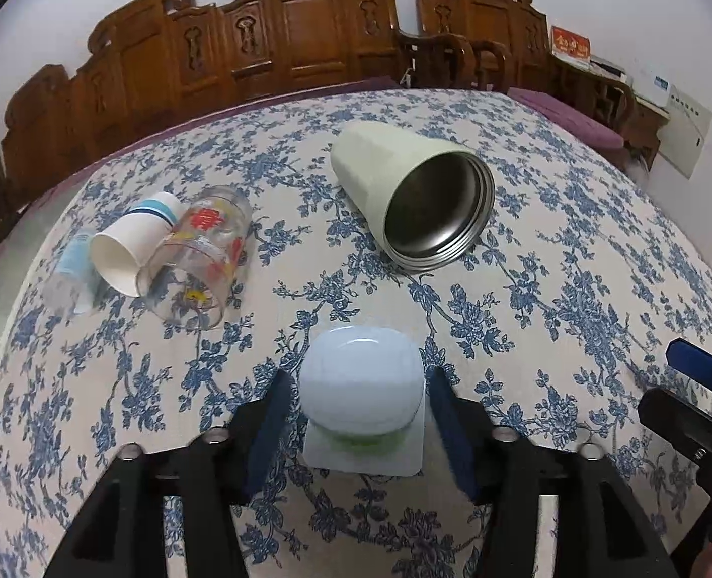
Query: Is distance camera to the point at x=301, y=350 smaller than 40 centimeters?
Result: Yes.
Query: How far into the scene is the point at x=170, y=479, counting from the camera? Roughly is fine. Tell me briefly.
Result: Estimated at 6 centimeters.
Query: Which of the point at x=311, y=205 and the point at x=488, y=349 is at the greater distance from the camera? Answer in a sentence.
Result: I think the point at x=311, y=205.
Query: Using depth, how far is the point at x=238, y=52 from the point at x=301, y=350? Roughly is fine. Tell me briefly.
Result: Roughly 126 centimeters in a straight line.
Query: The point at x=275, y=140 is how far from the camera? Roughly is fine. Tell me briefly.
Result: Close to 40 centimeters.
